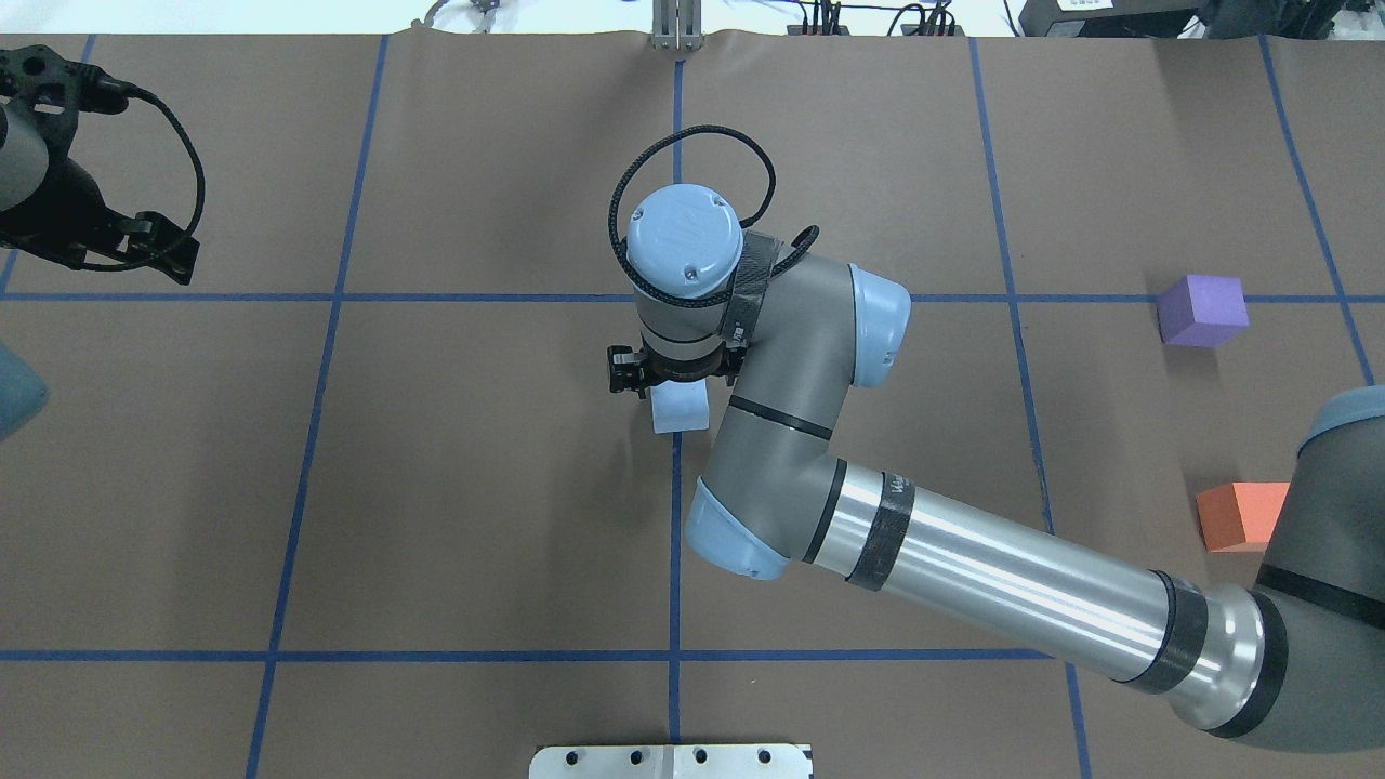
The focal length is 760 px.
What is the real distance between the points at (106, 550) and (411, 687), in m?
0.361
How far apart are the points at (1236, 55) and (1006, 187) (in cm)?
40.3
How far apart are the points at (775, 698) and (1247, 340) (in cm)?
69.0
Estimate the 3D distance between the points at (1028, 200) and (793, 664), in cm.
63.5
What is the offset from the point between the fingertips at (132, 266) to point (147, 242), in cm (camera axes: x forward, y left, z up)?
-9.1, -7.9, 0.4
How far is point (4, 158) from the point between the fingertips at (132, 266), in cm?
20.7
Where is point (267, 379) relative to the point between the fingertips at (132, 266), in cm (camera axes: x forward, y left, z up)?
18.5, -1.5, -9.7
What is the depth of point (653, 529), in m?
0.801
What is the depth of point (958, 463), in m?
0.830
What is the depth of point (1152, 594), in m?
0.472
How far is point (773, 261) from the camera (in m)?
0.495
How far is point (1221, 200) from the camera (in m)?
0.953
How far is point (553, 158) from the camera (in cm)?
97.2
